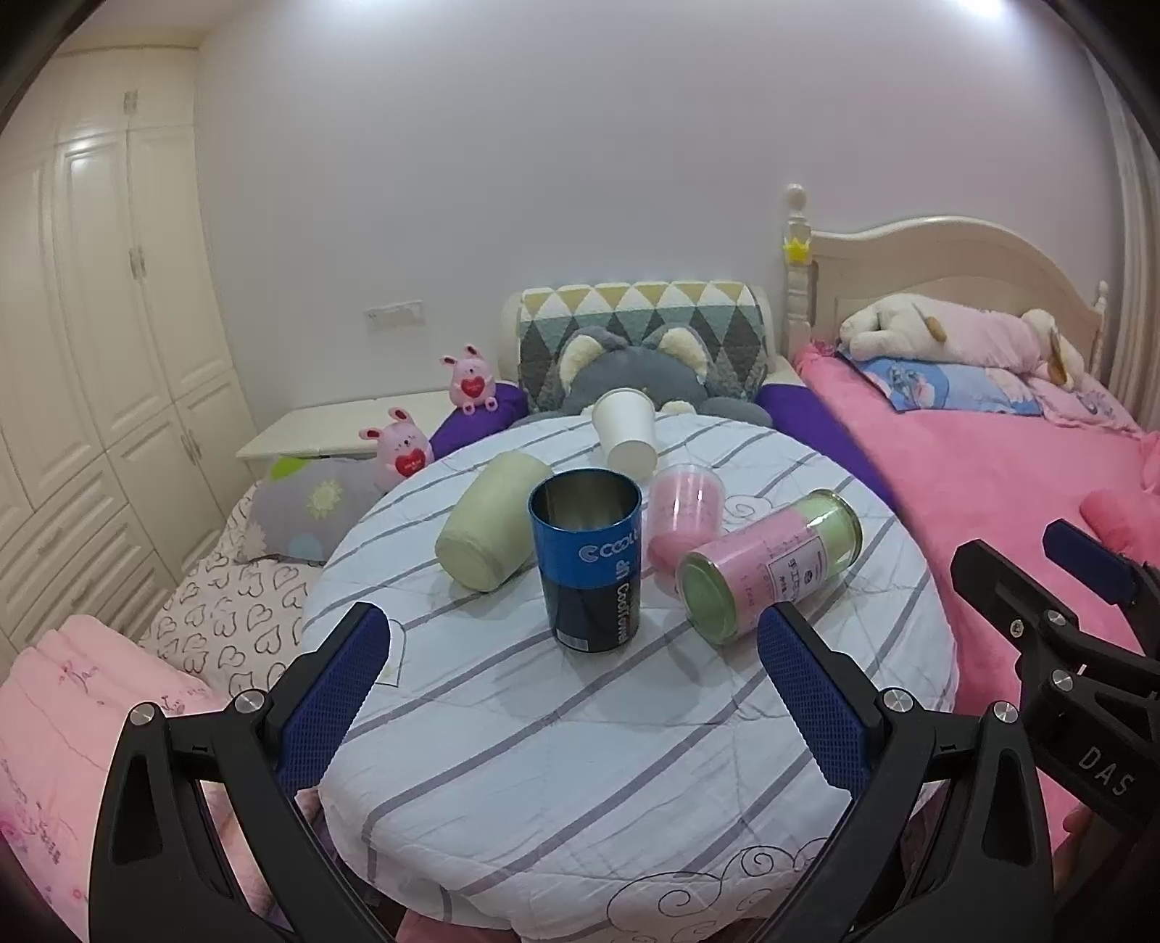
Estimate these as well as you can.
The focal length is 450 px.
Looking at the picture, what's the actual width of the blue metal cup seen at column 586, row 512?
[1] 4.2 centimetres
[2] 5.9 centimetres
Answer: [2] 5.9 centimetres
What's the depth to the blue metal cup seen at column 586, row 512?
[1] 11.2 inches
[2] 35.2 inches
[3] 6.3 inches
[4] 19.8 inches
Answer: [1] 11.2 inches
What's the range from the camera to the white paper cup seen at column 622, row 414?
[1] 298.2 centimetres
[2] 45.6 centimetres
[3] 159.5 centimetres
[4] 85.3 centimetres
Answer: [2] 45.6 centimetres
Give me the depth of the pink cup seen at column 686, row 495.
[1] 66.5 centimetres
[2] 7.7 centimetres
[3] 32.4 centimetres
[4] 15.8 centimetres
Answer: [3] 32.4 centimetres
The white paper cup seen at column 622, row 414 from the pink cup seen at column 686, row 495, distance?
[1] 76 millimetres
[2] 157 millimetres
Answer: [2] 157 millimetres
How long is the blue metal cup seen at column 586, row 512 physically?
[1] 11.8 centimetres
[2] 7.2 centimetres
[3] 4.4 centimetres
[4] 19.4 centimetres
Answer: [1] 11.8 centimetres
